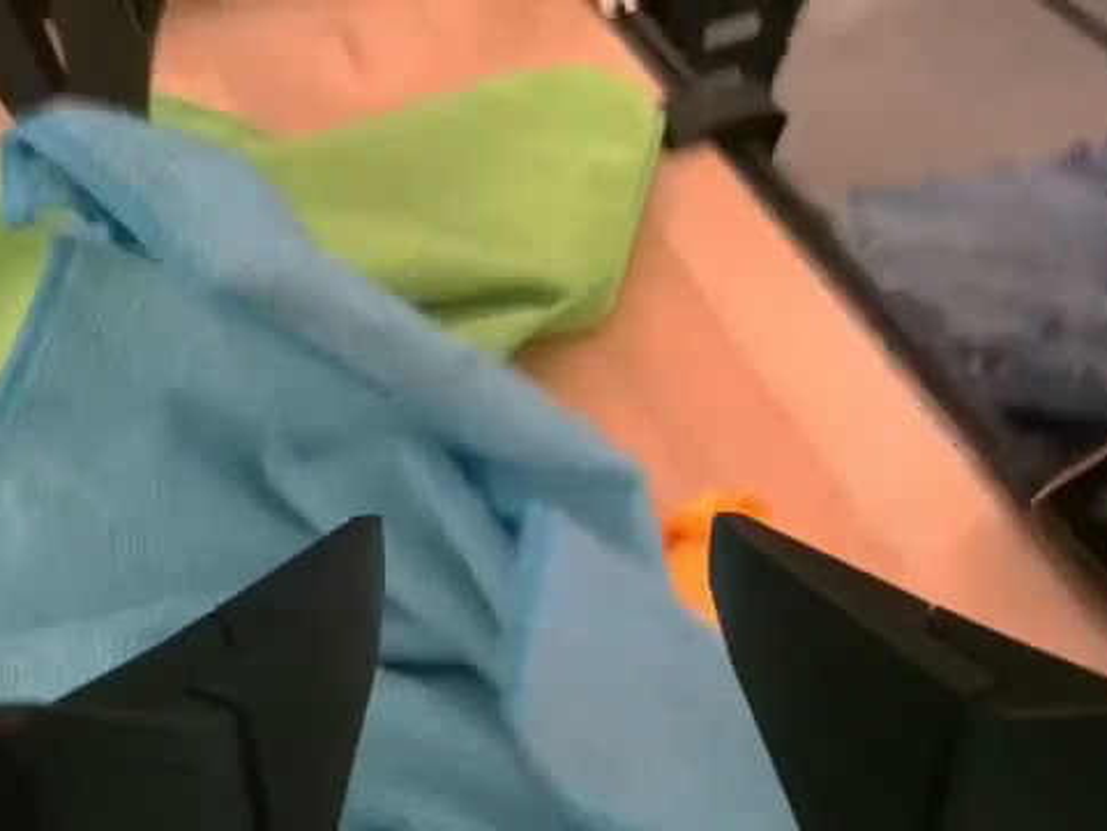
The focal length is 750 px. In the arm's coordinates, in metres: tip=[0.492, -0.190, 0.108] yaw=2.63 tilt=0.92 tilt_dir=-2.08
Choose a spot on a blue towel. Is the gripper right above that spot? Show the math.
Blue towel: pixel (234, 405)
Going straight down, the gripper lands at: (525, 714)
Error right in the image ≈ -0.081 m
Error up in the image ≈ 0.074 m
Image right, in the arm's axes = (cos(yaw), sin(yaw)) = (cos(2.63), sin(2.63)) = (-0.872, 0.490)
Image up, in the arm's axes = (-sin(yaw), cos(yaw)) = (-0.490, -0.872)
Move = error right · image right + error up · image up = -0.081 · (-0.872, 0.490) + 0.074 · (-0.490, -0.872) = (0.034, -0.104) m
Goal = tip + move = (0.492, -0.190) + (0.034, -0.104) = (0.526, -0.294) m
Distance to move = √(0.034² + (-0.104)²) = 0.109 m
Lined up (within 0.02 m)? 0.109 ≥ 0.02, so no
